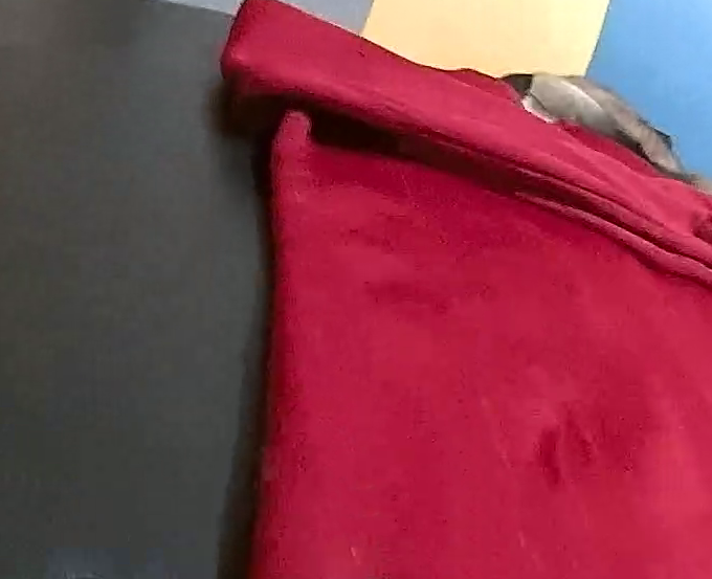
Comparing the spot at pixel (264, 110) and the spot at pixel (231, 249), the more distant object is the spot at pixel (264, 110).
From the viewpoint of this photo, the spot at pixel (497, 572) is 6.1 inches away.
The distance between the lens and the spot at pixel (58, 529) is 5.2 inches.
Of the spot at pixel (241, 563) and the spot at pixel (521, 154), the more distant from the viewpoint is the spot at pixel (521, 154).
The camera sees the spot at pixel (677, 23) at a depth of 42.2 inches.
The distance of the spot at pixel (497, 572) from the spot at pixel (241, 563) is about 2.7 inches.
